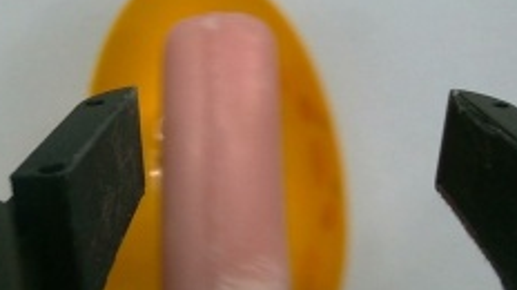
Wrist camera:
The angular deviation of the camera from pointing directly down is 16 degrees.
